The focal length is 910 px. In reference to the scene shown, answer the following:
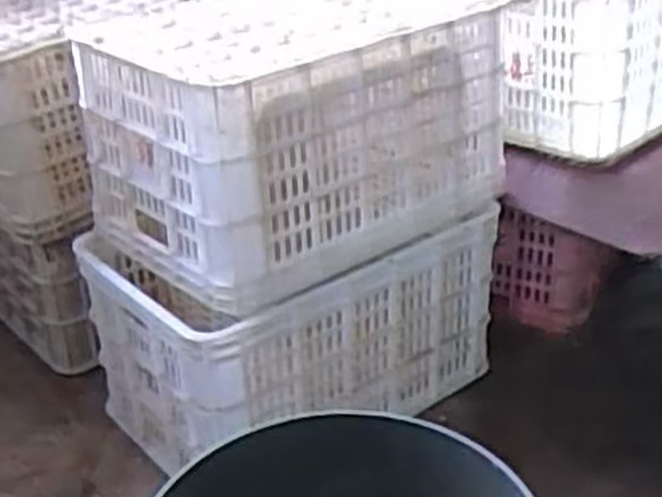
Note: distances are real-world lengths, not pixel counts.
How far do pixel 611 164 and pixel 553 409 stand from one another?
418 millimetres

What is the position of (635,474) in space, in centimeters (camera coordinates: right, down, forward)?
(41.3, 30.6, 123.4)

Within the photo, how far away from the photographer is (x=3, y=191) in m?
1.374

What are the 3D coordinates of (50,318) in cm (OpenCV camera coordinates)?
(-46.1, 11.5, 150.2)

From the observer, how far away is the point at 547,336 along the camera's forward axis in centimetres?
157.7

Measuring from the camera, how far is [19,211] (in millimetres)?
1363

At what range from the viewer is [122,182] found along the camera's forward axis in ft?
3.953

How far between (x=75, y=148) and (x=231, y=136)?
0.478 meters

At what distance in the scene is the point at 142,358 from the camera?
4.058ft

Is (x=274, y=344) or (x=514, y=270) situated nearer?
(x=274, y=344)

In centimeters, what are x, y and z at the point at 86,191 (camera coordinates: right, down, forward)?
(-37.8, -8.8, 141.1)

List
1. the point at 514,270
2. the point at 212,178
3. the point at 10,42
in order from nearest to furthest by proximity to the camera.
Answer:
the point at 212,178 → the point at 10,42 → the point at 514,270

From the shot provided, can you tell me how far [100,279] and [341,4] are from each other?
49.0 cm

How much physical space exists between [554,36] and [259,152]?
63.2 centimetres

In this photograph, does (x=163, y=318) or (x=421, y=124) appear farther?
(x=421, y=124)

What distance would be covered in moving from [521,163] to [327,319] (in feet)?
1.634

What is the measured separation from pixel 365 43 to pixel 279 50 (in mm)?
107

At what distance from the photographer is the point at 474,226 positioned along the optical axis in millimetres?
1323

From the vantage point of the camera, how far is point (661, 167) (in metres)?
1.445

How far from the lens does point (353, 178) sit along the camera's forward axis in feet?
3.840

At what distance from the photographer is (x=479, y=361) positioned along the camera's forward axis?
1.459 meters

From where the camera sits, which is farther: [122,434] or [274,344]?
[122,434]

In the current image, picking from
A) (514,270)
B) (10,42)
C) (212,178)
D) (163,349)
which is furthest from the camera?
(514,270)
